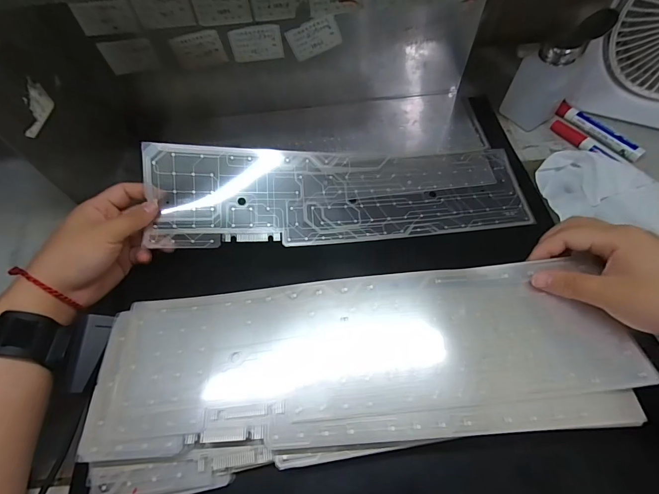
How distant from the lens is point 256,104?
1.600 feet

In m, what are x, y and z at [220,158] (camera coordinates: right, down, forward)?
(-0.119, -0.097, 0.376)

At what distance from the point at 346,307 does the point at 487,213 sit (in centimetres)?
20.8

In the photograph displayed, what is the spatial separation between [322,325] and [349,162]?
0.209 meters

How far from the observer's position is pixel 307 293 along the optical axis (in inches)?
12.13

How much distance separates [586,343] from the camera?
0.279 m

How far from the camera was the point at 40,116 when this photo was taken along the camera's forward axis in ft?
1.110

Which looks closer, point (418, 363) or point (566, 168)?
point (418, 363)

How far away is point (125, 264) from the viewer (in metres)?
0.367

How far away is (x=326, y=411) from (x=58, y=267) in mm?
258

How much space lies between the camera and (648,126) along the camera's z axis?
1.445 ft

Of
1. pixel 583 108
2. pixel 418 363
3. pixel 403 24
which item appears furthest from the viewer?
pixel 583 108

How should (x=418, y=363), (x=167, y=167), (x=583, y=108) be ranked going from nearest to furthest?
(x=418, y=363) → (x=167, y=167) → (x=583, y=108)

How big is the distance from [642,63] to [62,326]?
665 millimetres

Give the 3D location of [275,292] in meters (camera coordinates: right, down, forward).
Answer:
(-0.049, 0.041, 0.314)

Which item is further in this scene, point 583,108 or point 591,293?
point 583,108

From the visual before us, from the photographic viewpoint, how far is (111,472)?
0.871ft

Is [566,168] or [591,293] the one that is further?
[566,168]

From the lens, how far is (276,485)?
10.65 inches

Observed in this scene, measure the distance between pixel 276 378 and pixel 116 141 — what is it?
37.8 cm

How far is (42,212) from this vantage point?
44.0 cm

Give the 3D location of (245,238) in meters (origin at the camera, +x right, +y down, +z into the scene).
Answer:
(-0.090, -0.009, 0.372)

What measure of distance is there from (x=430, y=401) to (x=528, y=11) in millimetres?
606
